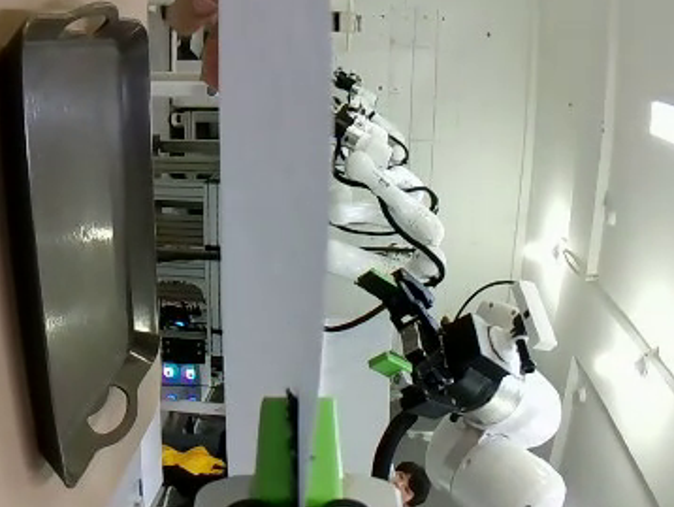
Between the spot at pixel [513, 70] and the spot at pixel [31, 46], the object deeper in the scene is the spot at pixel [513, 70].
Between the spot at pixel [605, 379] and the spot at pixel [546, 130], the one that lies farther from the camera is the spot at pixel [546, 130].
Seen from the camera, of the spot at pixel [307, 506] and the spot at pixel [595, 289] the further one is the spot at pixel [595, 289].
